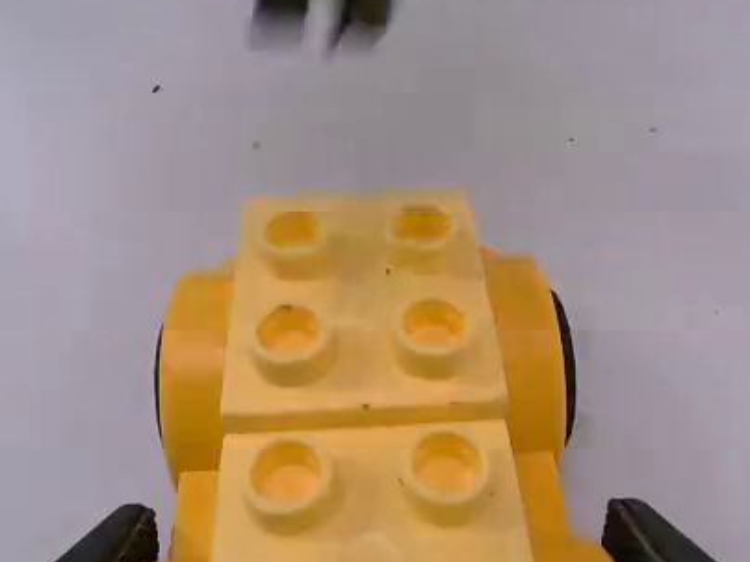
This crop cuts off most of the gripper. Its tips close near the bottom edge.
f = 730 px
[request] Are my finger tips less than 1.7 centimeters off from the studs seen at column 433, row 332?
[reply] No
